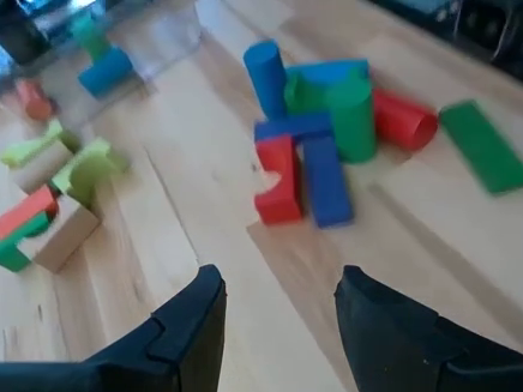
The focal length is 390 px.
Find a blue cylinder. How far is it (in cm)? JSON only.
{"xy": [262, 59], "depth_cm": 30.5}
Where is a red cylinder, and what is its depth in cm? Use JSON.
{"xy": [406, 120], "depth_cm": 27.1}
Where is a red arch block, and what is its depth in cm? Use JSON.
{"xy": [276, 203], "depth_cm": 26.9}
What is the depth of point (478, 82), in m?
0.30
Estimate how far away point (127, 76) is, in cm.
44.8
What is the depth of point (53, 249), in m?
0.33
